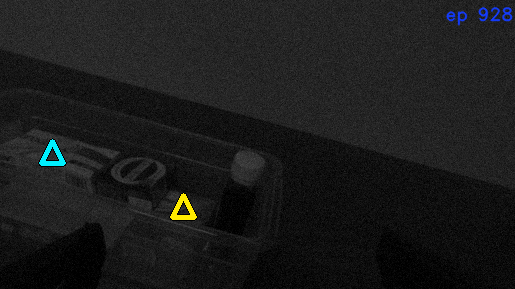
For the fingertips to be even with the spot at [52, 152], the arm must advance nineteen centimetres.
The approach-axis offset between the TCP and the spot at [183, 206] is sixteen centimetres.
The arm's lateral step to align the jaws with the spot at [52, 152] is twenty centimetres to the left.
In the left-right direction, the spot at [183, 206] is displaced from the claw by six centimetres to the left.
